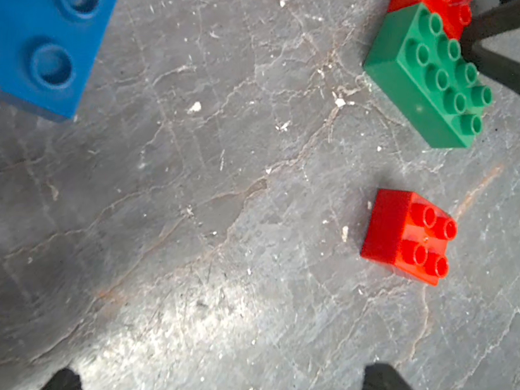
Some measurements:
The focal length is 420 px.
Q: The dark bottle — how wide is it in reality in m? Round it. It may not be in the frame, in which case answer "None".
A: None
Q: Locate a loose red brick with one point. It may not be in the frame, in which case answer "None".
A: (x=406, y=235)
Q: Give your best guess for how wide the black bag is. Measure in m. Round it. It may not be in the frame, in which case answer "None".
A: None
